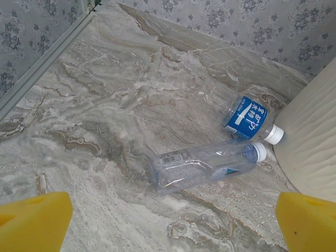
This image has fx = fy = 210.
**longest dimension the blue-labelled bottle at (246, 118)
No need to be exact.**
0.17 m

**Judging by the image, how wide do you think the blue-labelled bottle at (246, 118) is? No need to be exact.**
0.06 m

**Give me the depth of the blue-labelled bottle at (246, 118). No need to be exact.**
0.33 m

